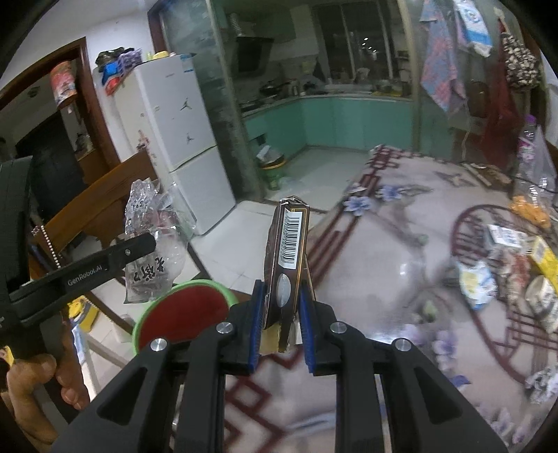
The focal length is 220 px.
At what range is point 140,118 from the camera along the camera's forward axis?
3.599ft

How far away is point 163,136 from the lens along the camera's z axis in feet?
3.827

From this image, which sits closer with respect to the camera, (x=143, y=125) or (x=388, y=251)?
(x=388, y=251)

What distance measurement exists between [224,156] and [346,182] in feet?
3.799

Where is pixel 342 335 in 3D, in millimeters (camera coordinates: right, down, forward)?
(24, 38, 73)

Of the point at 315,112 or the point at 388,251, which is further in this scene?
the point at 315,112

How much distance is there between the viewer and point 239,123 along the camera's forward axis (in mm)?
1484

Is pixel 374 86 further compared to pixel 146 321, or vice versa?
pixel 374 86

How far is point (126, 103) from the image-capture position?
3.458ft

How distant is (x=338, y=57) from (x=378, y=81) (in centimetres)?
67.7

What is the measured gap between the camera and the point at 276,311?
0.105m

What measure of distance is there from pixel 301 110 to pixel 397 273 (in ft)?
9.059

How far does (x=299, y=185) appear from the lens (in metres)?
2.041

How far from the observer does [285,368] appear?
205 mm

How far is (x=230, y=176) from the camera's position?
193.0cm

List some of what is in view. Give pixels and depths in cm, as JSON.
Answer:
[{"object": "table", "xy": [401, 279], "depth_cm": 26.0}]

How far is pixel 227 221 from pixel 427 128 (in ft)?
5.355

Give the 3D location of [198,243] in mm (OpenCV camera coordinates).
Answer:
(-662, 64, 1671)
